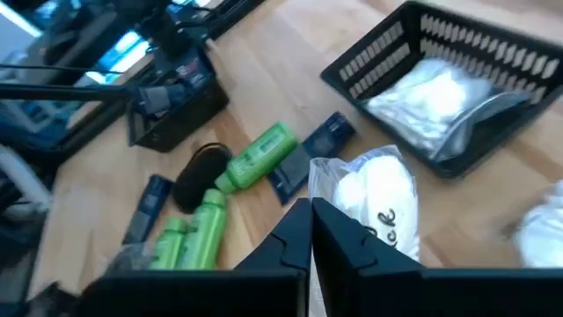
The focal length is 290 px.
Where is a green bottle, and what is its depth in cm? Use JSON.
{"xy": [268, 150], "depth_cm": 29.8}
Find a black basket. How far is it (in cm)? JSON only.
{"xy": [423, 31], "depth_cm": 26.7}
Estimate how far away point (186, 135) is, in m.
0.412
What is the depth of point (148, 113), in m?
0.441
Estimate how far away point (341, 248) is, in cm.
6.7
